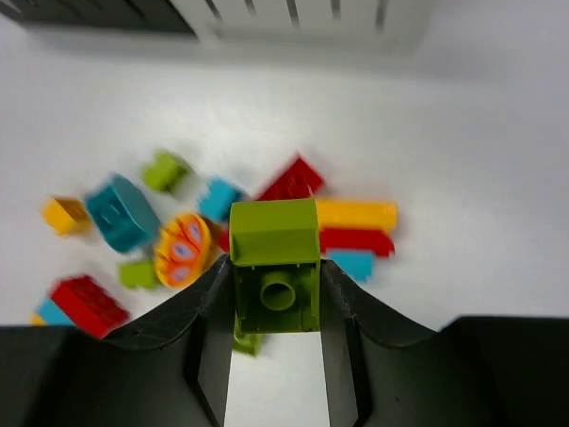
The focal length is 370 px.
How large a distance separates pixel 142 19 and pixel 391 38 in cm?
20.1

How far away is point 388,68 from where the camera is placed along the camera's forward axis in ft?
0.998

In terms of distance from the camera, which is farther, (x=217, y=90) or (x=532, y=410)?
(x=217, y=90)

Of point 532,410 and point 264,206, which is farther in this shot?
point 264,206

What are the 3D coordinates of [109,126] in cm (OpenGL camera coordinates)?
(-16.3, 8.1, -34.1)

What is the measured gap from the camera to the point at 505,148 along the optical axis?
290 millimetres

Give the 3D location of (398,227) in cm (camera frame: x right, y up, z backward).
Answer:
(9.2, -1.1, -30.2)

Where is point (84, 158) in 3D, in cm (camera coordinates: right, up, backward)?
(-18.9, 5.2, -34.4)

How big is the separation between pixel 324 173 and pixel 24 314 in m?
0.318

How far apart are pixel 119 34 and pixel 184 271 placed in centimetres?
22.9

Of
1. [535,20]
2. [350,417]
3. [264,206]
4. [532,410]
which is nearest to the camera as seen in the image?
[532,410]

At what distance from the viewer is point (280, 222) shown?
137 mm

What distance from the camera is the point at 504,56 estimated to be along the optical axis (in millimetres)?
291

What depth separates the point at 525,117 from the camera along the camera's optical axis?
28.9 cm

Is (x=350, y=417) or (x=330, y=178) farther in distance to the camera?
(x=330, y=178)

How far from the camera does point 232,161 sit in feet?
1.058

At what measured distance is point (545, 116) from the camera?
0.940 ft

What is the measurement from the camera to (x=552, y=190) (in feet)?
0.936

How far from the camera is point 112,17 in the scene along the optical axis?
12.02 inches

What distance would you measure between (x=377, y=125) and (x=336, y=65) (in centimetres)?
6.1

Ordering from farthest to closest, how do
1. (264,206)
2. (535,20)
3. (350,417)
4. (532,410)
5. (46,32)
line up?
(46,32), (535,20), (264,206), (350,417), (532,410)

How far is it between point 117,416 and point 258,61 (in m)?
0.315

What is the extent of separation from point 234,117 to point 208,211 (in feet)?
0.292
